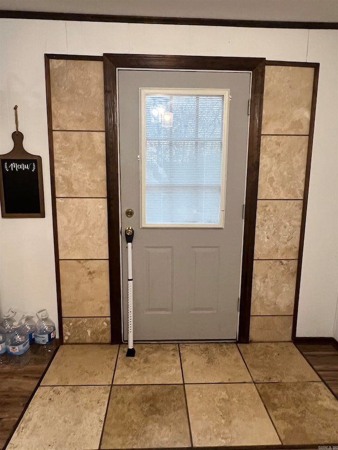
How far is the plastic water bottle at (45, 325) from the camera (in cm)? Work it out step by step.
Edges: (44, 309), (44, 345)
Real span ≈ 26.9 cm
Span in the image = 345 - 309 = 36 px
Focal length ≈ 310 px
Distance from the camera = focal length * real span / span in the image = 310 * 26.9 / 36 = 231.6 cm
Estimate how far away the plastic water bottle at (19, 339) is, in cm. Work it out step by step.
Edges: (17, 323), (17, 356)
Real span ≈ 23.3 cm
Span in the image = 356 - 323 = 33 px
Distance from the camera = focal length * real span / span in the image = 310 * 23.3 / 33 = 218.9 cm
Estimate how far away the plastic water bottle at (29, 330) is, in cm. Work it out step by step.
Edges: (23, 315), (33, 342)
Real span ≈ 22.0 cm
Span in the image = sqrt((33 - 23)^2 + (342 - 315)^2) = 29 px
Distance from the camera = focal length * real span / span in the image = 310 * 22.0 / 29 = 235.2 cm
